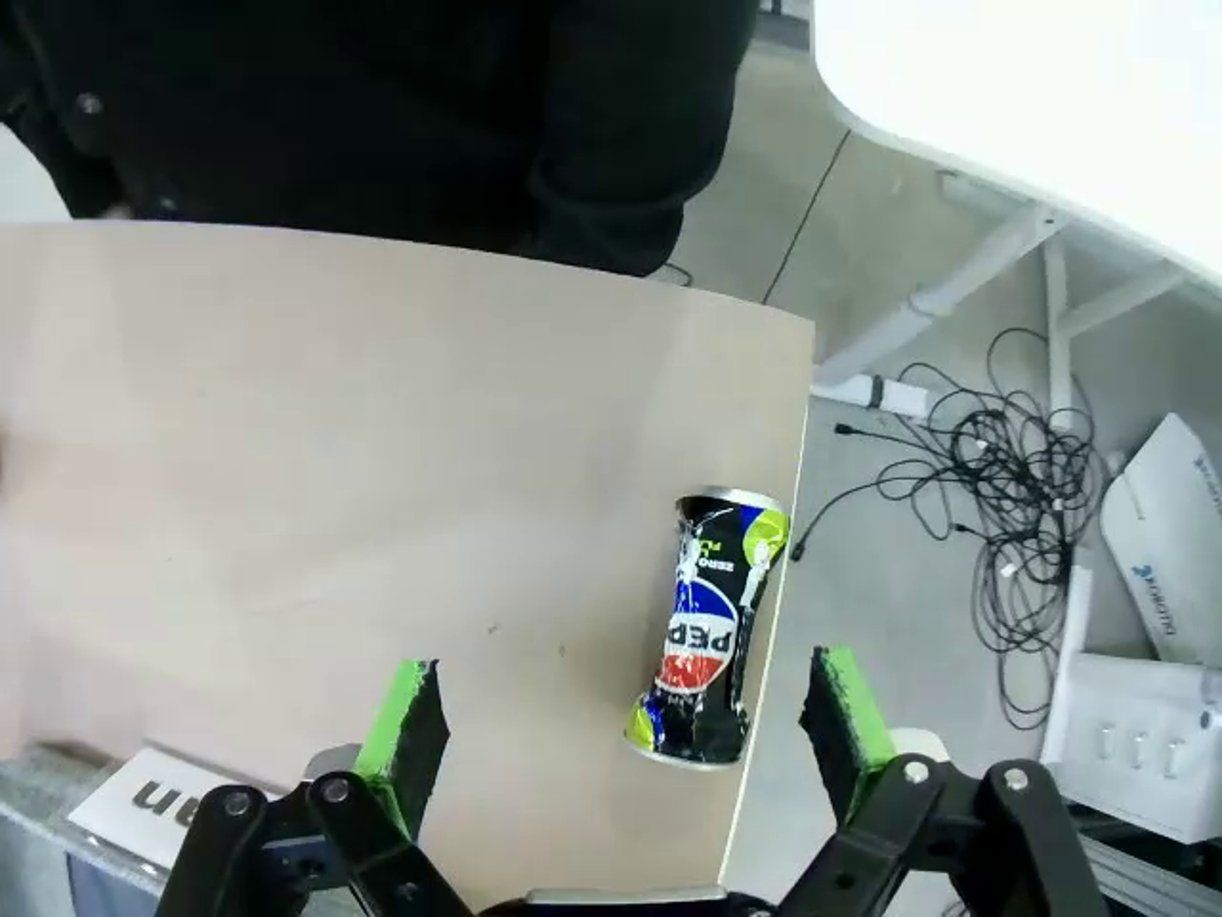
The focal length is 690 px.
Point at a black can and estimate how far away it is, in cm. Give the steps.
Position in the image: (690, 721)
Endpoints: (680, 762), (740, 492)
Size in the image = √((740 − 680)² + (762 − 492)²) = 277 px
Actual size ≈ 11.1 cm
Distance = focal length × actual size / size in the image = 690 × 11.1 / 277 = 27.6 cm
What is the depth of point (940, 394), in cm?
124.8
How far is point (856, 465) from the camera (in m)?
1.217
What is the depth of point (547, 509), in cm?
31.7
